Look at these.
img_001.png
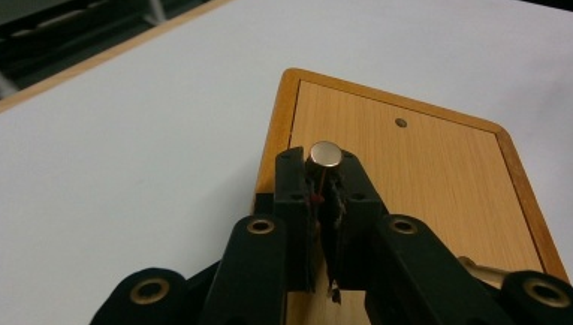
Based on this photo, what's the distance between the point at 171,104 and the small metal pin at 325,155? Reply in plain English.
It's about 9.1 inches.
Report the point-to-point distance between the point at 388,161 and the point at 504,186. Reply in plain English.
About 1.9 inches.
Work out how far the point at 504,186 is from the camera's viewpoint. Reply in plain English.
Close to 5.1 inches.
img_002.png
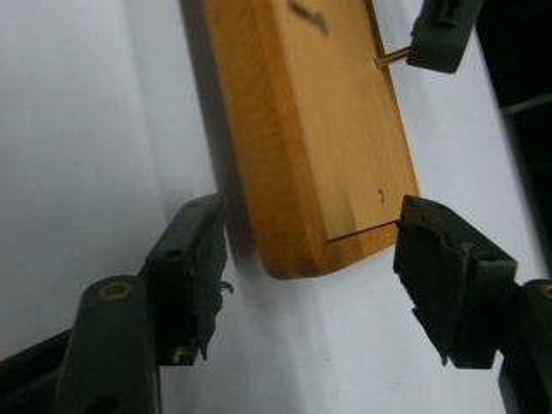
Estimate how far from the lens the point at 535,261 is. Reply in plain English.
The point at 535,261 sits about 17.2 inches away.
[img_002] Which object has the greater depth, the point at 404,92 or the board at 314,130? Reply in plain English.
The point at 404,92, by depth.
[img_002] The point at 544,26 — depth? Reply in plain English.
Around 61.6 inches.
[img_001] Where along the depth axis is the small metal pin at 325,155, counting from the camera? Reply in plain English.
The depth is 3.4 inches.
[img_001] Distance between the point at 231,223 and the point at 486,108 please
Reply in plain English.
Approximately 8.7 inches.
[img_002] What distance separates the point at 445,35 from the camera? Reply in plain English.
6.3 inches or so.
